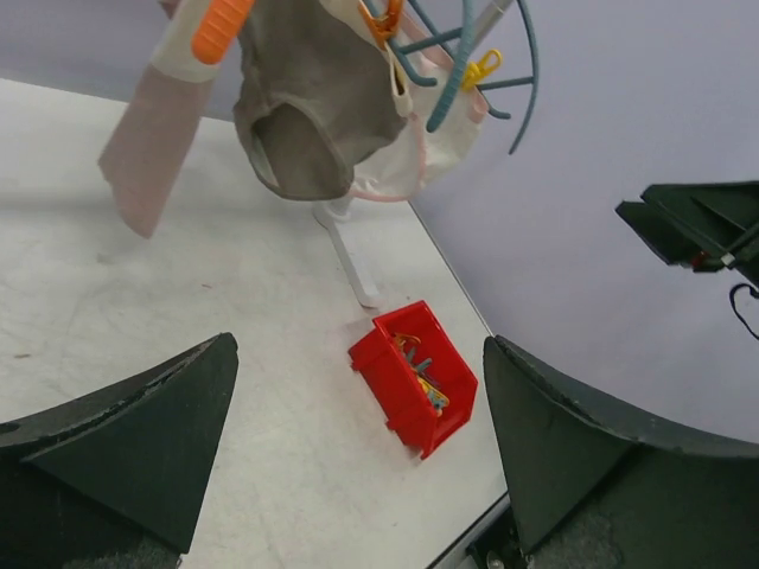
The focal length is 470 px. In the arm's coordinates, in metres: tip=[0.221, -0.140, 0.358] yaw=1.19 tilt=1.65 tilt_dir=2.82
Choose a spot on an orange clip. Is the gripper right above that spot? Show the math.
Orange clip: at (383, 26)
Going straight down, the gripper lands at: (98, 566)
Error right in the image ≈ -0.003 m
Error up in the image ≈ 0.295 m
Image right, in the arm's axes = (cos(yaw), sin(yaw)) = (cos(1.19), sin(1.19)) = (0.372, 0.928)
Image up, in the arm's axes = (-sin(yaw), cos(yaw)) = (-0.928, 0.372)
Move = error right × image right + error up × image up = -0.003 × (0.372, 0.928) + 0.295 × (-0.928, 0.372) = (-0.275, 0.107) m
Goal = tip + move = (0.221, -0.140) + (-0.275, 0.107) = (-0.054, -0.033) m
Length of the move = √((-0.275)² + 0.107²) = 0.295 m
Lined up (within 0.02 m)? 0.295 ≥ 0.02, so no
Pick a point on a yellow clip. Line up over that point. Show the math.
Yellow clip: at (478, 70)
Going straight down, the gripper lands at: (98, 566)
Error right in the image ≈ 0.102 m
Error up in the image ≈ 0.363 m
Image right, in the arm's axes = (cos(yaw), sin(yaw)) = (cos(1.19), sin(1.19)) = (0.372, 0.928)
Image up, in the arm's axes = (-sin(yaw), cos(yaw)) = (-0.928, 0.372)
Move = error right × image right + error up × image up = 0.102 × (0.372, 0.928) + 0.363 × (-0.928, 0.372) = (-0.299, 0.230) m
Goal = tip + move = (0.221, -0.140) + (-0.299, 0.230) = (-0.078, 0.090) m
Length of the move = √((-0.299)² + 0.230²) = 0.377 m
Already lined up (within 0.02 m)? 0.377 ≥ 0.02, so no
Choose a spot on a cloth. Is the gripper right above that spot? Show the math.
Cloth: at (320, 106)
Going straight down, the gripper lands at: (98, 566)
Error right in the image ≈ -0.004 m
Error up in the image ≈ 0.322 m
Image right, in the arm's axes = (cos(yaw), sin(yaw)) = (cos(1.19), sin(1.19)) = (0.372, 0.928)
Image up, in the arm's axes = (-sin(yaw), cos(yaw)) = (-0.928, 0.372)
Move = error right × image right + error up × image up = -0.004 × (0.372, 0.928) + 0.322 × (-0.928, 0.372) = (-0.300, 0.116) m
Goal = tip + move = (0.221, -0.140) + (-0.300, 0.116) = (-0.079, -0.024) m
Length of the move = √((-0.300)² + 0.116²) = 0.322 m
Lined up (within 0.02 m)? 0.322 ≥ 0.02, so no
